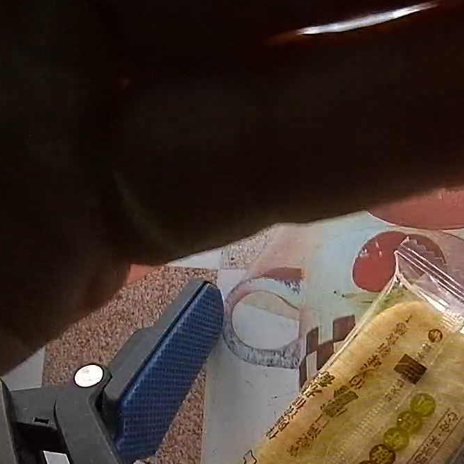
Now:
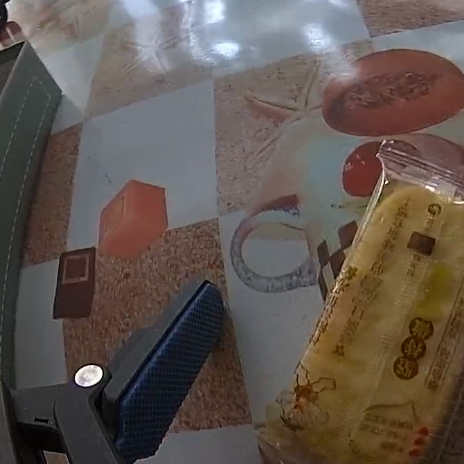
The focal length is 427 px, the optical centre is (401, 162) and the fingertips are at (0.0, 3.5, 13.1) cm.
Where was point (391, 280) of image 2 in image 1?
[366, 398]
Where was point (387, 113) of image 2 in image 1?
[422, 202]
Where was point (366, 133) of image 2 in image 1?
[392, 219]
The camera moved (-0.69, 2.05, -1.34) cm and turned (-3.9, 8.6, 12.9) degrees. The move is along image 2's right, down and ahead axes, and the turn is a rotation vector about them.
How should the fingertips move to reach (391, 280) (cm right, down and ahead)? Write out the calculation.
Match in image 1: (366, 398)
Lens distortion: too large to triangulate
Depth ≈ 10.0 cm
Right of the camera = (x - centre x) × depth / focal length = (391 - 401) × 10.0 / 427 = -0.2 cm
Down from the camera = (y - centre y) × depth / focal length = (280 - 162) × 10.0 / 427 = 2.8 cm
From the fingertips = (right, down, depth) - fingertips = (-0.2, 2.8, 10.0) - (0.0, 3.5, 13.1) = (-0.2, -0.7, -3.1) cm
Between the fingers? maybe
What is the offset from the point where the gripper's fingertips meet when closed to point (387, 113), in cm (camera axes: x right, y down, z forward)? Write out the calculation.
Match in image 1: (422, 202)
Lens distortion: small
Corrected for the turn = (422, 202) rotated by (3.9, -8.6, -12.9) degrees = (363, 175)
Shift in y = 175 - 113 = 62 px
Pixels from centre = 175 - 162 = 13 px
Depth = (focal length × move down - pixels from centre × move ahead) / shift = (427 × 2.05 - 13 × (-1.34)) / 62 = (875.35 - (-17.42)) / 62 = 892.77 / 62 = 14.4 cm
Right of the camera = (x - centre x) × depth / focal length = (387 - 401) × 14.4 / 427 = -0.5 cm
Down from the camera = (y - centre y) × depth / focal length = (113 - 162) × 14.4 / 427 = -1.7 cm
From the fingertips = (right, down, depth) - fingertips = (-0.5, -1.7, 14.4) - (0.0, 3.5, 13.1) = (-0.5, -5.2, 1.3) cm
Between the fingers? no
